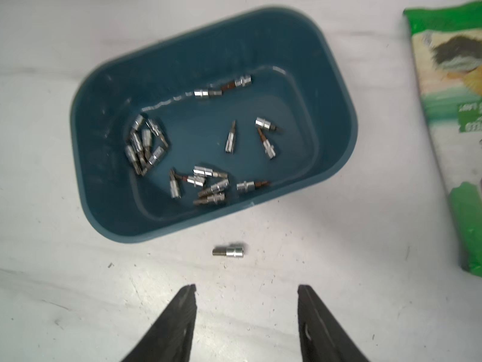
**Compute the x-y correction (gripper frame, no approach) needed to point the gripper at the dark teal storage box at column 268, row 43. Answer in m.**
0.02 meters right and 0.11 meters up

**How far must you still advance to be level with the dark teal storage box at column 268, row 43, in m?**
0.20 meters

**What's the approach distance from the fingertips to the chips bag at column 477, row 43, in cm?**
22 centimeters

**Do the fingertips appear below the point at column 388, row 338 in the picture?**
no

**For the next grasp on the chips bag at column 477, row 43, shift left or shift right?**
right

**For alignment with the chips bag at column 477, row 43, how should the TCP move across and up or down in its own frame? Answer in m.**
0.27 meters right and 0.12 meters up

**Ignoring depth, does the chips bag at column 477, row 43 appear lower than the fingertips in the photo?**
no

